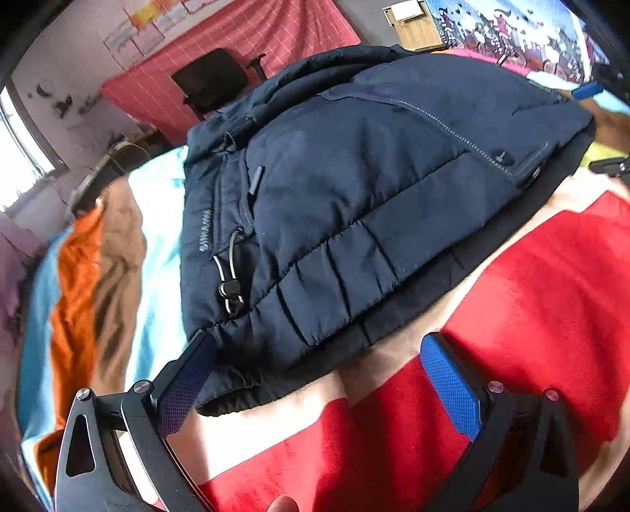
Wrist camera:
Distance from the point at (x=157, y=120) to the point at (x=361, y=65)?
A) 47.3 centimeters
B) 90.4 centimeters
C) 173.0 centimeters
C) 173.0 centimeters
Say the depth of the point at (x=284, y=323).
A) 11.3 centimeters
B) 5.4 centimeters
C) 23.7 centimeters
A) 11.3 centimeters
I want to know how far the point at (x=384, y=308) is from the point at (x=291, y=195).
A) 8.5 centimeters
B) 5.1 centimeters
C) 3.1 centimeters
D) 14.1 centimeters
A) 8.5 centimeters
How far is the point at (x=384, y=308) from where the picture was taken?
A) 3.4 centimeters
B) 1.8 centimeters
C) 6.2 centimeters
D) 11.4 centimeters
D) 11.4 centimeters
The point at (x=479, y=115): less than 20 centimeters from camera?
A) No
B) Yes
B) Yes
